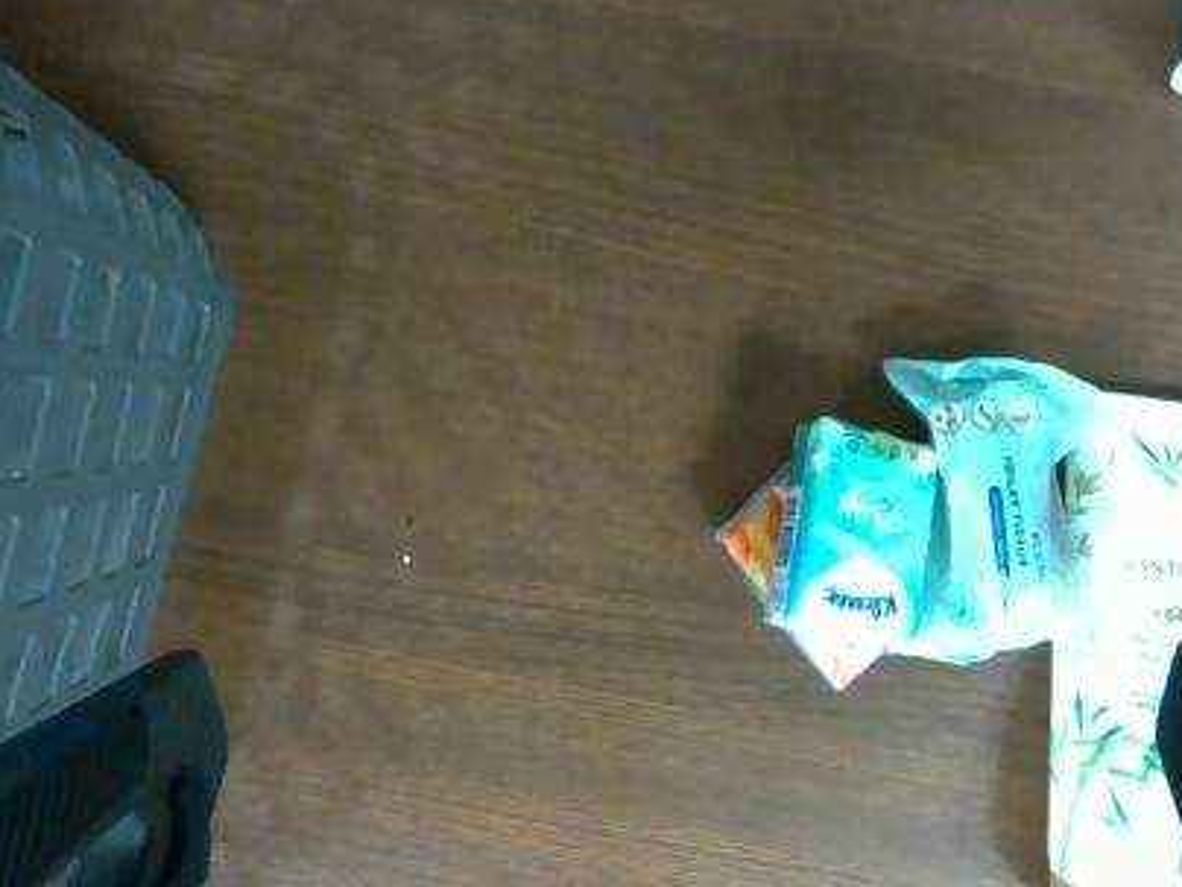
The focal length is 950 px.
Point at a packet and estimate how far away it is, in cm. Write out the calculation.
Position in the image: (1004, 408)
Opposite edges: (989, 358), (998, 648)
Apparent size = sqrt((998 - 989)^2 + (648 - 358)^2) = 290 px
Actual size: about 10.9 cm
Distance from the camera = focal length * actual size / apparent size = 950 * 10.9 / 290 = 35.7 cm
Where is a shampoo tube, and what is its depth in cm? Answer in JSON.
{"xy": [1160, 461], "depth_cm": 37.1}
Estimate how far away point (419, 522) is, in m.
0.385
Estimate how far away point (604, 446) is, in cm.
38.9
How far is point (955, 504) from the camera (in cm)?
34.5
